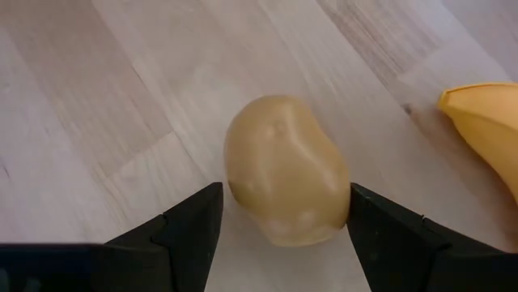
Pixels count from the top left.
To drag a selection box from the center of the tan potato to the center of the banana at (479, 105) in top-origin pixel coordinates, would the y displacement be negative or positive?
negative
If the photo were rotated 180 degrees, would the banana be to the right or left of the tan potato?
left
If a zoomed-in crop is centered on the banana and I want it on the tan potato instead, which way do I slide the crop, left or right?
left
